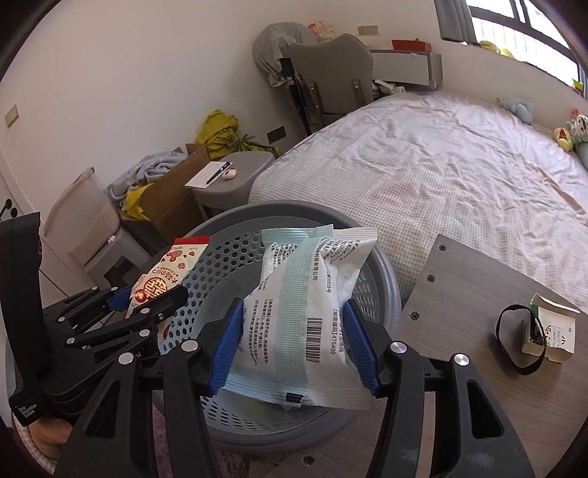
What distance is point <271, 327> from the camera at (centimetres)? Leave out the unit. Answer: 10.1
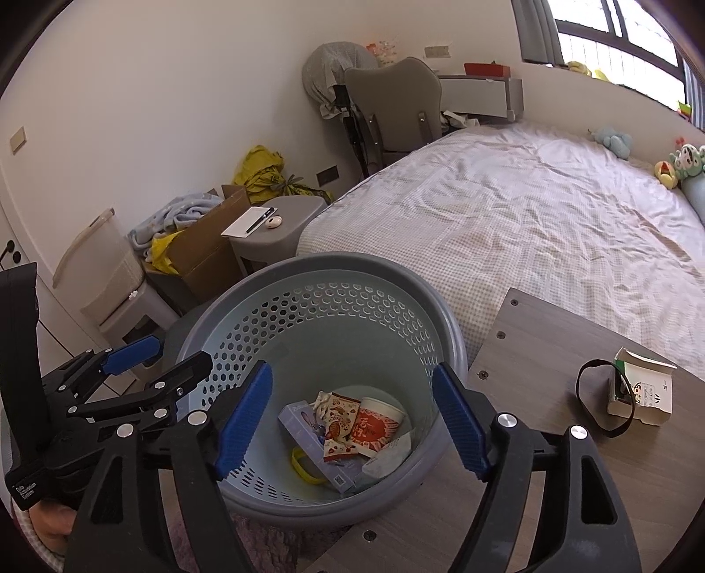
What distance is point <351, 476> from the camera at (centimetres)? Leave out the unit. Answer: 30.0
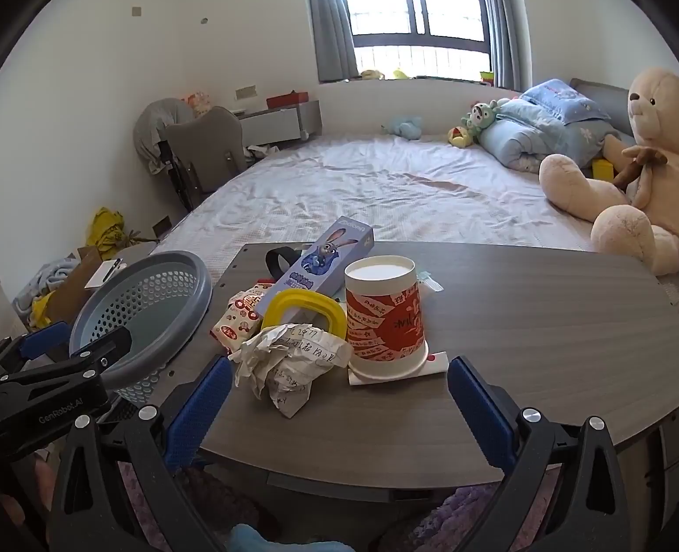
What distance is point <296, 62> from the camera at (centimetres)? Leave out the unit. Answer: 138.4
